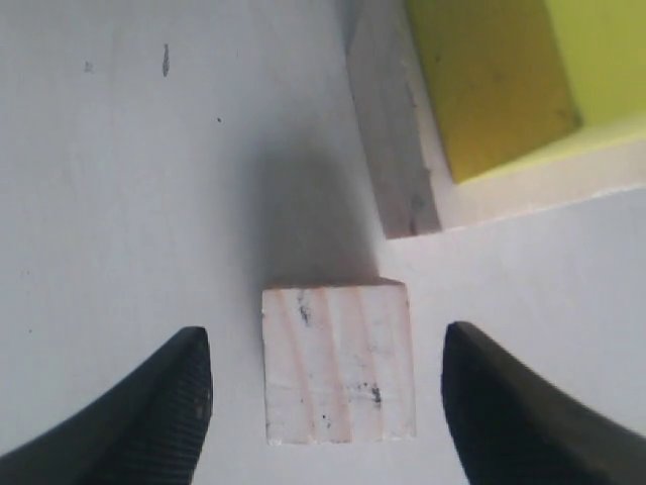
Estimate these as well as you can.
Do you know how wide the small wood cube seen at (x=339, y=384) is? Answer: That'd be about 4.5 centimeters.
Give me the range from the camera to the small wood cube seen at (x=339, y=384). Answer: Around 15.4 centimeters.
